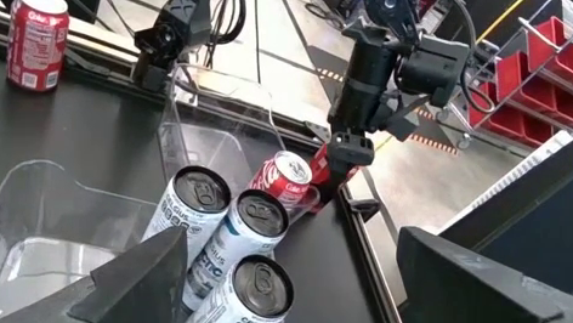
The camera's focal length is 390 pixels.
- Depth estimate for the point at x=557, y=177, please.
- approx. 120.1cm
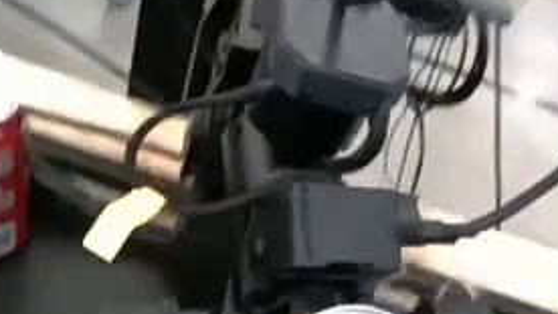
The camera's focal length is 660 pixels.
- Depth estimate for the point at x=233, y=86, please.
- approx. 37.0cm
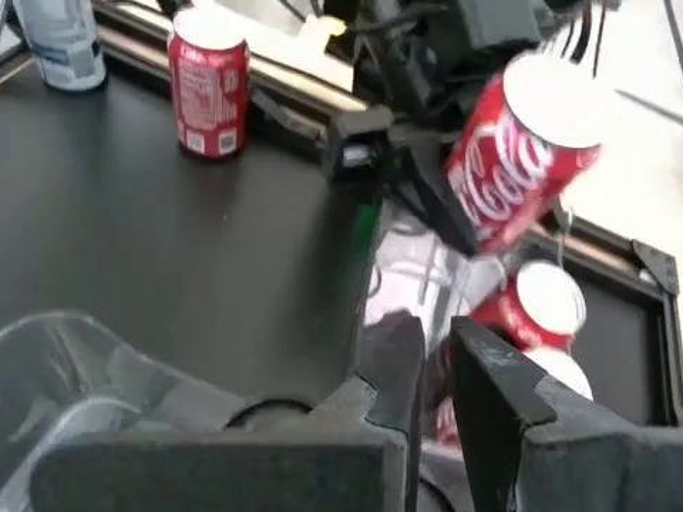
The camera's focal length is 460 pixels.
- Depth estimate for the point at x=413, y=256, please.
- approx. 28.7cm
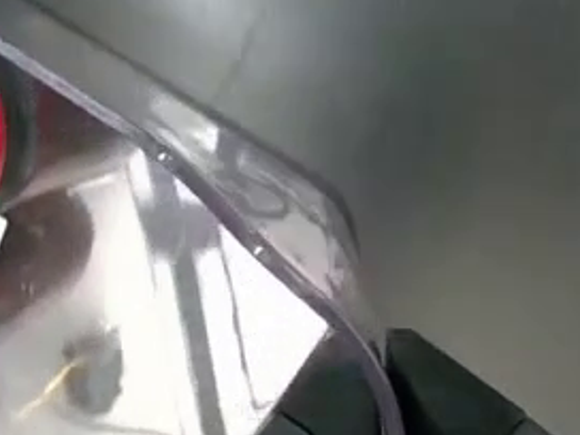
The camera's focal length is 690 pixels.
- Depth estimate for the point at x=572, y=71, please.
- approx. 17.7cm
